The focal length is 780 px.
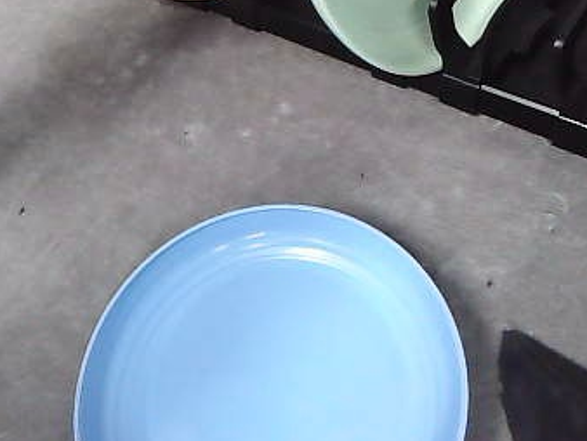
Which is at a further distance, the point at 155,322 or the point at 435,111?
the point at 435,111

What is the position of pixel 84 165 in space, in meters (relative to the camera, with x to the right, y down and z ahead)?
(-0.141, -0.037, 0.517)

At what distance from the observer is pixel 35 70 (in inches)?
22.53

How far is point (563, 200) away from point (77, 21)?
1.231ft

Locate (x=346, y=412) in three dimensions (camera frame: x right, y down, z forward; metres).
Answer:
(0.025, 0.093, 0.392)

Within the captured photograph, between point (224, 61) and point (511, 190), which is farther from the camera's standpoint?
point (224, 61)

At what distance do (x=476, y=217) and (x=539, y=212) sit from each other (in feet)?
0.103

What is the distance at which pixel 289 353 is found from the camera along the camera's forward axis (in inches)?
16.28

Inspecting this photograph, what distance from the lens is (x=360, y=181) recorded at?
18.20 inches

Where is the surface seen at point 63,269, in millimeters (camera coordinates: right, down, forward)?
(-143, 31, 481)

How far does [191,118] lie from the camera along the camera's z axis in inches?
20.24

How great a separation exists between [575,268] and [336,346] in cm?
12.6

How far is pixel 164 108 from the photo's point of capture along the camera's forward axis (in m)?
0.525

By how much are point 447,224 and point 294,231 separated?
0.273 feet

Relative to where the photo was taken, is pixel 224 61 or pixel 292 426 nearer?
pixel 292 426

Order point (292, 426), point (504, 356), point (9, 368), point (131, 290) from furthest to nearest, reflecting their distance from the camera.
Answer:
point (9, 368)
point (131, 290)
point (292, 426)
point (504, 356)

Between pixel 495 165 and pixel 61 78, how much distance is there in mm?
314

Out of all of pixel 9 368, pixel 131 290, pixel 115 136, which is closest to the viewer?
pixel 131 290

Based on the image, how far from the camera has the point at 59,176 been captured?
1.698 feet

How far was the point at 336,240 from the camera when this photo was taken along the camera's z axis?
428mm

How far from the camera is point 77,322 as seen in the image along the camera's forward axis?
460mm

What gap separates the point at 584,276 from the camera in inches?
16.01

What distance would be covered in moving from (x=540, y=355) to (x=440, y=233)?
324 mm
